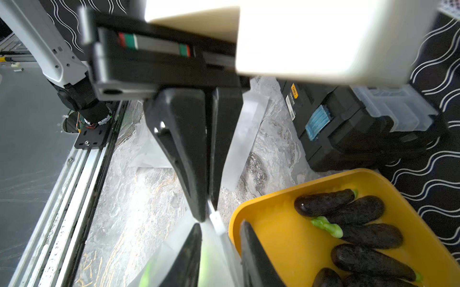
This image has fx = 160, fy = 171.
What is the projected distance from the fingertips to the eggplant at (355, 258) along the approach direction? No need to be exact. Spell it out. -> Eleven centimetres.
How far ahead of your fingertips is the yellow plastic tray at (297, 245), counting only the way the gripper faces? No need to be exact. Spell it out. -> Fourteen centimetres.
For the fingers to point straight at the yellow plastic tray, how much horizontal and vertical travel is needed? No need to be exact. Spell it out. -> Right fifteen centimetres, then down twenty-four centimetres.
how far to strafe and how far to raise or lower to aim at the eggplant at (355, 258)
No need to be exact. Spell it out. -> Right twenty-three centimetres, then down twenty-one centimetres.
